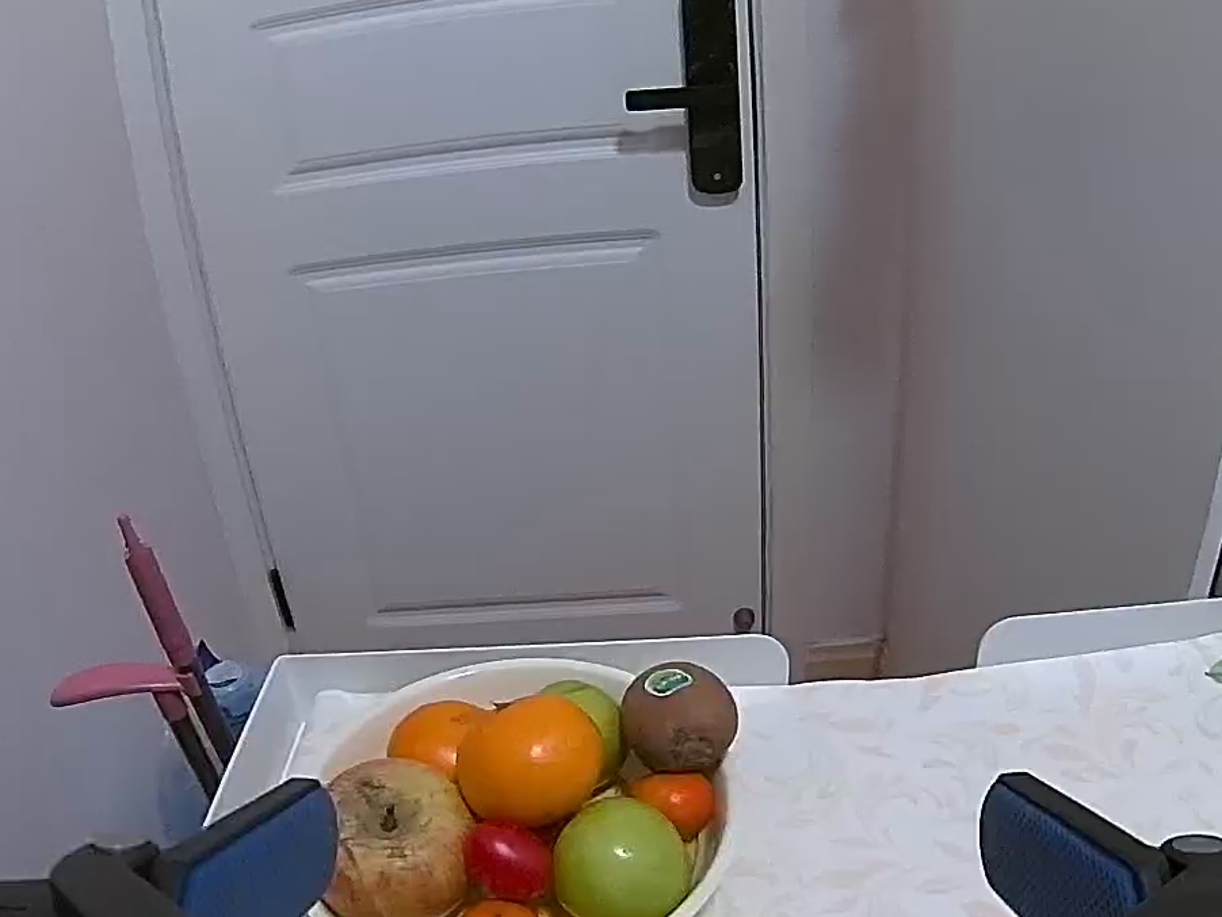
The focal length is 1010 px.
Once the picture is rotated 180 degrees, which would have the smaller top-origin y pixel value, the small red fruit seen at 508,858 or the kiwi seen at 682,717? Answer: the small red fruit
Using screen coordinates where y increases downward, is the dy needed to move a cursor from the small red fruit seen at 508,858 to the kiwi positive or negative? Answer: negative
